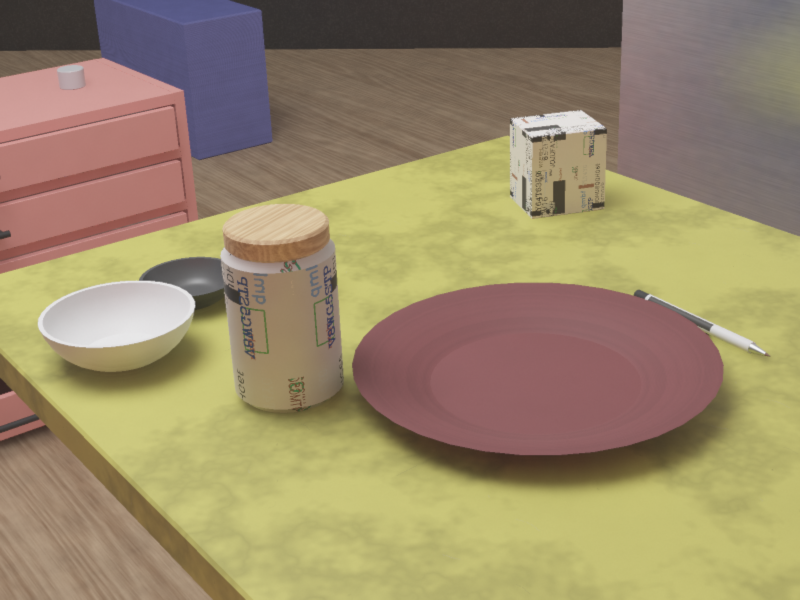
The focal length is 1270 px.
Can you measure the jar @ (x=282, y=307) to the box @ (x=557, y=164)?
Estimated: 404 millimetres.

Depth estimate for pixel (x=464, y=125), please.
Depth: 3499 millimetres.

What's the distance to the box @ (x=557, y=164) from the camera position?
Maybe 1117 millimetres.

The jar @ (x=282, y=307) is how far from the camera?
Around 797 millimetres.

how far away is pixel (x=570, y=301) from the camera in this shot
Approximately 938 millimetres.

